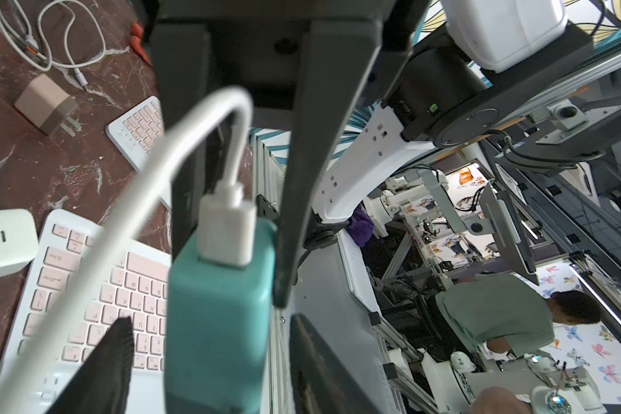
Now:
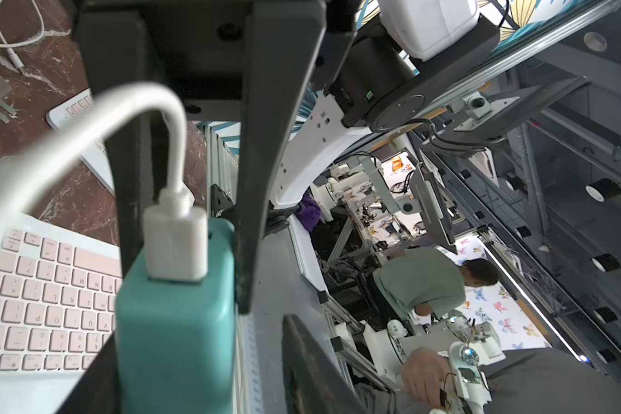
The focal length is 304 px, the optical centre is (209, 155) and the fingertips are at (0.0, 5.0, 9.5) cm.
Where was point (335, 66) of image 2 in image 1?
[387, 83]
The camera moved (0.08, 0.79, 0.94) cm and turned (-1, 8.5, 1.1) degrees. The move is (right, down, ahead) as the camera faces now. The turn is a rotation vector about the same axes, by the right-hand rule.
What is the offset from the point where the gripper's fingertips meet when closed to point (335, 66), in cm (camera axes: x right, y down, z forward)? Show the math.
Match in image 1: (387, 83)
Lens distortion: small, but non-square pixels can throw off triangulation
Depth by eye ≈ 11.6 cm
Right of the camera ≈ 4.8 cm
Down from the camera ≈ -3.2 cm
From the fingertips = (right, down, depth) - fingertips = (4.8, -3.2, 11.6) - (0.0, 5.0, 9.5) = (4.8, -8.2, 2.1) cm
If I closed now, would that point be between the fingertips? no
